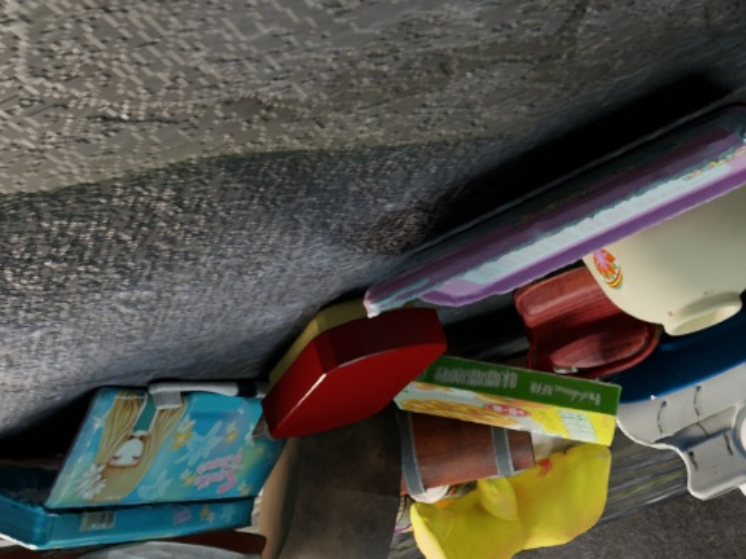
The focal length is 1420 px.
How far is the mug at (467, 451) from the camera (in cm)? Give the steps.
Opposite edges: (400, 457), (536, 457)
True size across the view ≈ 11.0 cm
Size in the image = 536 - 400 = 136 px
Distance = focal length * true size / size in the image = 1420 * 11.0 / 136 = 114.9 cm
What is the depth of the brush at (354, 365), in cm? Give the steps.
Opposite edges: (262, 402), (446, 340)
True size across the view ≈ 12.3 cm
Size in the image = sqrt((446 - 262)^2 + (402 - 340)^2) = 194 px
Distance = focal length * true size / size in the image = 1420 * 12.3 / 194 = 90.0 cm
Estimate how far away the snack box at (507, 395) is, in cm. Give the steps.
Opposite edges: (404, 386), (616, 422)
True size across the view ≈ 15.5 cm
Size in the image = sqrt((616 - 404)^2 + (422 - 386)^2) = 215 px
Distance = focal length * true size / size in the image = 1420 * 15.5 / 215 = 102.4 cm
